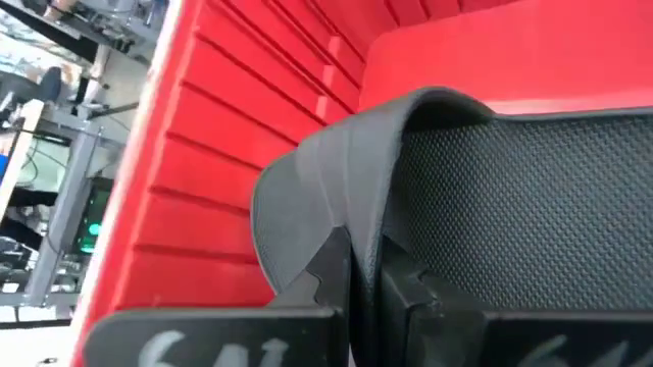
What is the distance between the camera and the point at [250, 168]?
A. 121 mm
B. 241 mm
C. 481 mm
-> B
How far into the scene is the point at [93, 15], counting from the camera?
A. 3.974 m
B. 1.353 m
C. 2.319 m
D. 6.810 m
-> C
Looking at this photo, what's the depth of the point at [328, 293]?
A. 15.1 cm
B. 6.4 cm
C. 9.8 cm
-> B
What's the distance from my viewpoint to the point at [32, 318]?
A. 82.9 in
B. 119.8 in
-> A
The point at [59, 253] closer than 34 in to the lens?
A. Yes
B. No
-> B
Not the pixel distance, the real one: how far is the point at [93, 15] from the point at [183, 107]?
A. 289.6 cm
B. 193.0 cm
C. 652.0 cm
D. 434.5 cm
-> A
